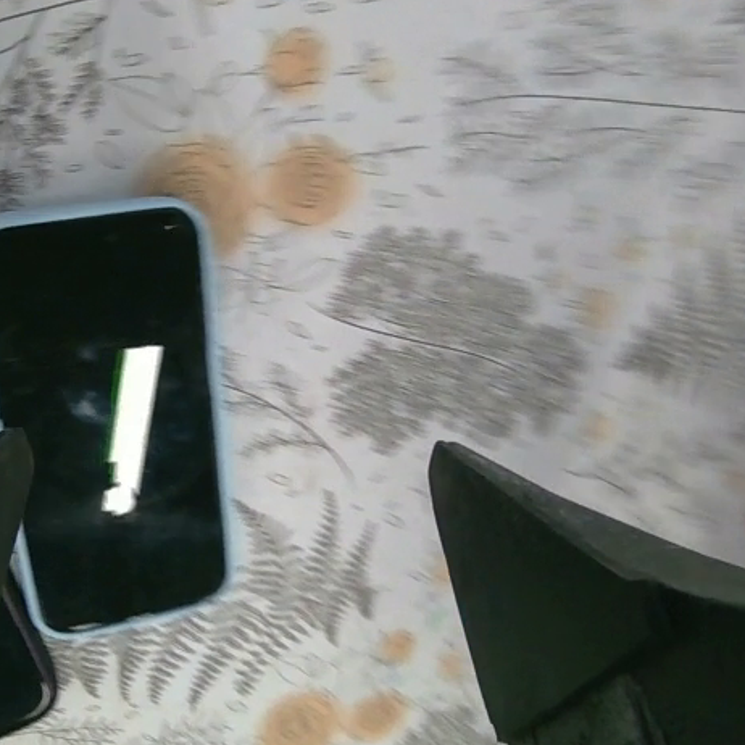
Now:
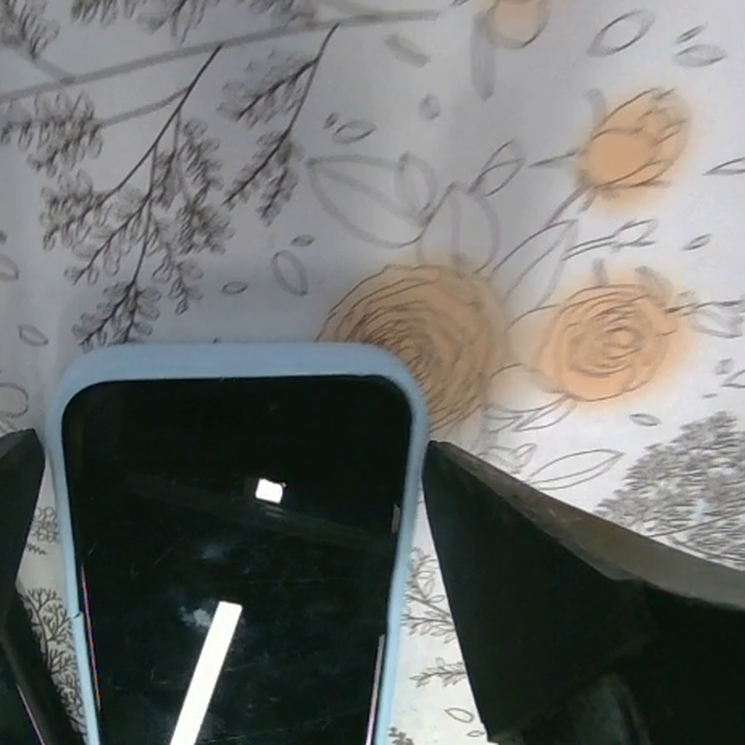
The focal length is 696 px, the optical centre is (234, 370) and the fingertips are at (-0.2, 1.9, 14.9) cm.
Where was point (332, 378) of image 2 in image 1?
[146, 211]
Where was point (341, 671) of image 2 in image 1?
[189, 438]
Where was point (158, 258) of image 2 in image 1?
[21, 151]
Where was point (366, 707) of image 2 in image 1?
[212, 472]
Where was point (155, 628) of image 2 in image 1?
[54, 425]
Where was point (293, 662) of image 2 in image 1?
[155, 435]
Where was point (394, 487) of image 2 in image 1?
[194, 289]
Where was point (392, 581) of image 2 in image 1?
[210, 360]
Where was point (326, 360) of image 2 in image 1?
[141, 204]
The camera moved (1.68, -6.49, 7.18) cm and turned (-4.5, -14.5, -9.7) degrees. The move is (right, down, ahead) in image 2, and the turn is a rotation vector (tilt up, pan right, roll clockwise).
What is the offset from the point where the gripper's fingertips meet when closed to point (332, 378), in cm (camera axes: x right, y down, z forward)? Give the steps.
Same point in image 1: (146, 211)
Lens distortion: small
Without the rotation = (146, 211) rotated by (4.5, 14.5, 9.7) degrees = (356, 153)
Disparity in y = 153 - 378 = -225 px
Pixels from centre = 153 - 370 = -217 px
Depth = (focal length × move down - pixels from centre × move ahead) / disparity = (696 × (-6.49) - (-217) × 7.18) / (-225) = (-4517.04 - (-1558.06)) / (-225) = -2958.98 / (-225) = 13.2 cm
Right of the camera = (x - centre x) × depth / focal length = (332 - 234) × 13.2 / 696 = 1.9 cm
Down from the camera = (y - centre y) × depth / focal length = (378 - 370) × 13.2 / 696 = 0.2 cm
From the fingertips = (right, down, depth) - fingertips = (1.9, 0.2, 13.2) - (-0.2, 1.9, 14.9) = (2.1, -1.7, -1.7) cm
Between the fingers? no
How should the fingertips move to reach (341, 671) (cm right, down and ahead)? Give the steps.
Same point in image 1: (189, 438)
Lens distortion: small
Without the rotation = (189, 438) rotated by (4.5, 14.5, 9.7) degrees = (359, 390)
Disparity in y = 390 - 671 = -281 px
Pixels from centre = 390 - 370 = 20 px
Depth = (focal length × move down - pixels from centre × move ahead) / disparity = (696 × (-6.49) - 20 × 7.18) / (-281) = (-4517.04 - 143.6) / (-281) = -4660.64 / (-281) = 16.6 cm
Right of the camera = (x - centre x) × depth / focal length = (341 - 234) × 16.6 / 696 = 2.6 cm
Down from the camera = (y - centre y) × depth / focal length = (671 - 370) × 16.6 / 696 = 7.2 cm
From the fingertips = (right, down, depth) - fingertips = (2.6, 7.2, 16.6) - (-0.2, 1.9, 14.9) = (2.8, 5.3, 1.7) cm
Between the fingers? no
